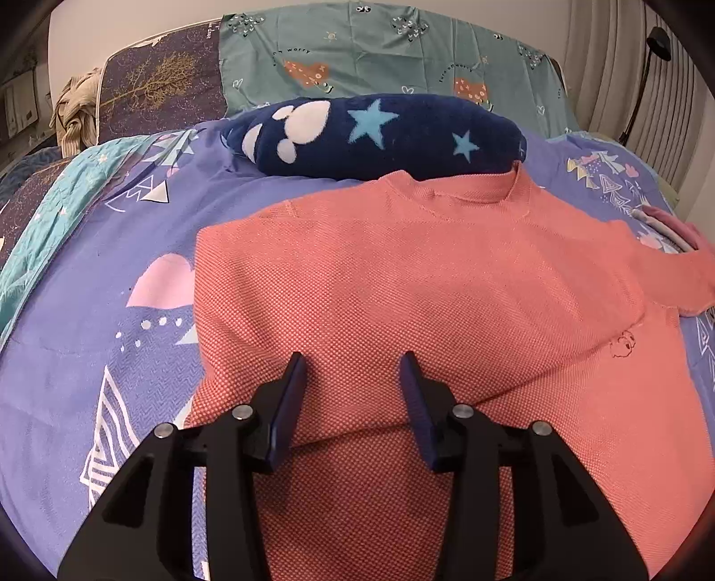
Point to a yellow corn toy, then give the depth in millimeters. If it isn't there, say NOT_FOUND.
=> NOT_FOUND
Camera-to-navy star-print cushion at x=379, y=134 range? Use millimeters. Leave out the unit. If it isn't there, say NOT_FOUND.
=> 236
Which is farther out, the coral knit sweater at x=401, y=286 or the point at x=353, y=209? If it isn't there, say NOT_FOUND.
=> point at x=353, y=209
